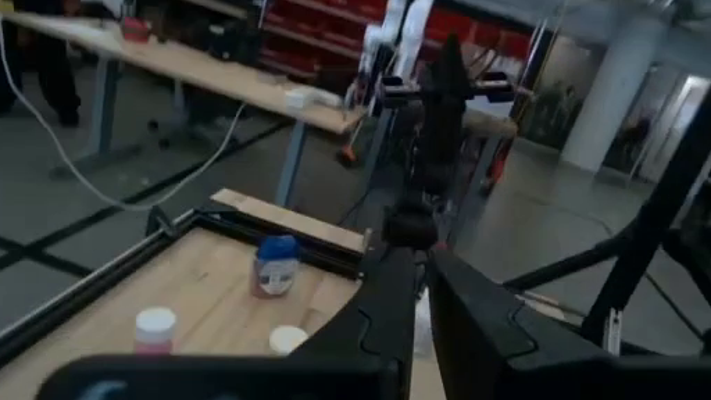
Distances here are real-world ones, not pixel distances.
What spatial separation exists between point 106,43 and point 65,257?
116.1 cm

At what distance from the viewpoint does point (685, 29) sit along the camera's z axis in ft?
15.725

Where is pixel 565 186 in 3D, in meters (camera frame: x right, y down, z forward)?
(2.505, -0.156, 5.192)

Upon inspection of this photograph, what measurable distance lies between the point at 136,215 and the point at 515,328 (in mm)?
2787

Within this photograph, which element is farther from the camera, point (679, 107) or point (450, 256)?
point (679, 107)

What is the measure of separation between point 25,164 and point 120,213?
72.0 centimetres

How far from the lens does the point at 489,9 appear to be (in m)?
4.813

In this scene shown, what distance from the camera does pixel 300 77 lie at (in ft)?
16.276

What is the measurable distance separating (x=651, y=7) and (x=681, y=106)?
119.0 cm

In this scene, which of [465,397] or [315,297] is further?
[315,297]

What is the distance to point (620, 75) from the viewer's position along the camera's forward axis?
4.991m

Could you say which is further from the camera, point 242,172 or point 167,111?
point 167,111

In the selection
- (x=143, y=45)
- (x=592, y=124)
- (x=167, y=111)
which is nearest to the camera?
(x=143, y=45)

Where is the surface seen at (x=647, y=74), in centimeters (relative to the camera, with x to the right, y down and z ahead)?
(338.3, -145.4, 494.5)

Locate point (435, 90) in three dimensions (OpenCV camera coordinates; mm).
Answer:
(108, -147, 600)

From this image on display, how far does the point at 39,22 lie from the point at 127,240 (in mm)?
1239

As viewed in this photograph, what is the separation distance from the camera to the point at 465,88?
59.6cm

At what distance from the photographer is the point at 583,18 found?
191.50 inches

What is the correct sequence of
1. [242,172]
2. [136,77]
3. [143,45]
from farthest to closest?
[136,77]
[242,172]
[143,45]

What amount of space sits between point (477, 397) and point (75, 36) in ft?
9.523

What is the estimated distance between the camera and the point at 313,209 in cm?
323.1

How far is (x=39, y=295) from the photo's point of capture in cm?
181.3

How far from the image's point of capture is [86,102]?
12.099 feet
